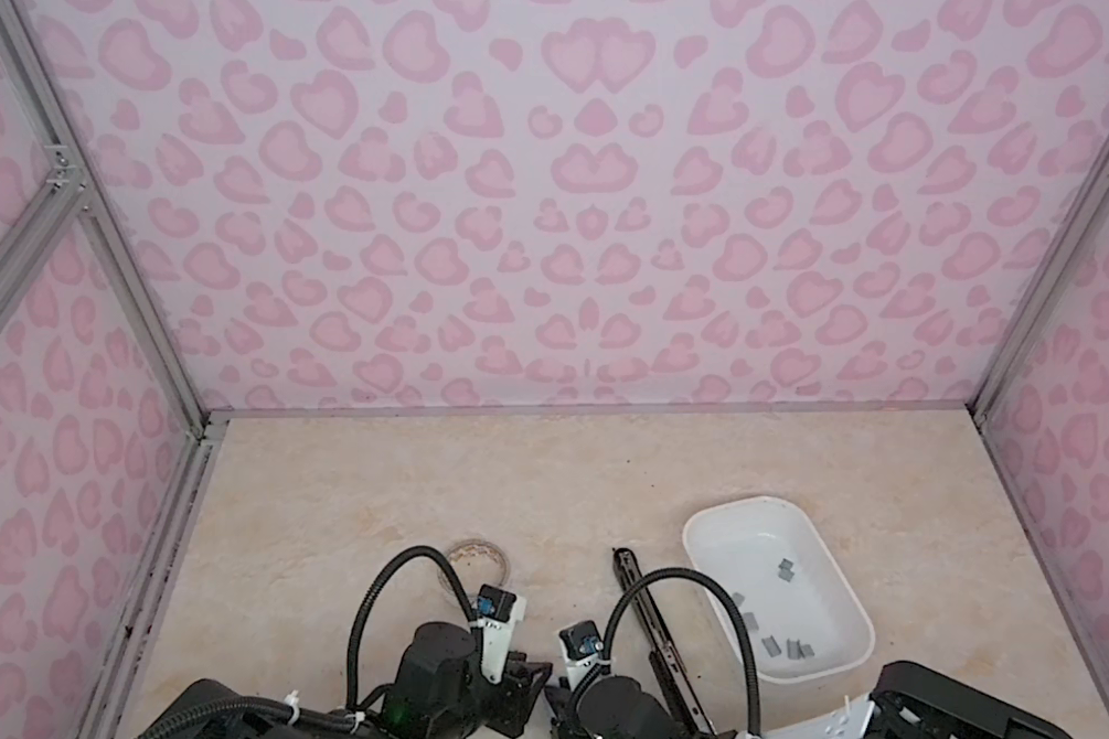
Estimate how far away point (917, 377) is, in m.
1.23
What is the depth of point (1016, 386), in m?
1.20
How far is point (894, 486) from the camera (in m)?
1.14
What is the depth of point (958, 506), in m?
1.12
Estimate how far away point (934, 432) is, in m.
1.21
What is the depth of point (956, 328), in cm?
116.3
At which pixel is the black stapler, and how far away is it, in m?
(672, 676), 0.933 m
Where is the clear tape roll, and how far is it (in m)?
(471, 559), 1.065 m
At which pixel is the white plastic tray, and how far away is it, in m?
(802, 616), 1.008 m
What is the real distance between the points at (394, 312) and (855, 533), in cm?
69.0
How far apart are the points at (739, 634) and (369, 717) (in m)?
0.34
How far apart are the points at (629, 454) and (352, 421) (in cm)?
41.5
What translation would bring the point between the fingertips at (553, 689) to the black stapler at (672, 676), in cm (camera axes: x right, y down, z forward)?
13.5, -1.0, 2.1
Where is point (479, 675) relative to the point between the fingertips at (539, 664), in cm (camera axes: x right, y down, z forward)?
-5.9, -1.0, -9.5
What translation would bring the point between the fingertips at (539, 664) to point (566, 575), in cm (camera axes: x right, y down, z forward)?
3.4, -8.6, 12.9
